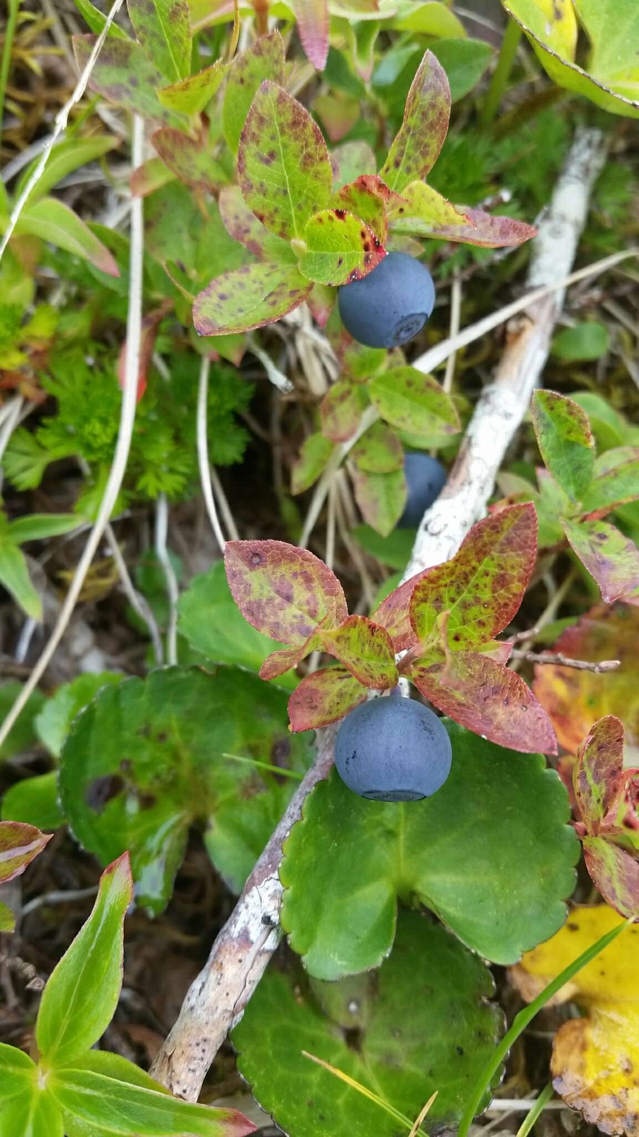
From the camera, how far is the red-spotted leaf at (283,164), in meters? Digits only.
0.090

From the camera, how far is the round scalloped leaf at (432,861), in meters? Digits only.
0.097

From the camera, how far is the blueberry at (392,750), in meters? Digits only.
0.083

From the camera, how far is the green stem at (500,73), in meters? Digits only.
0.123

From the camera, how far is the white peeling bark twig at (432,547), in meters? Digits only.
0.105

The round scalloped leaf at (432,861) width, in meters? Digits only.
0.024

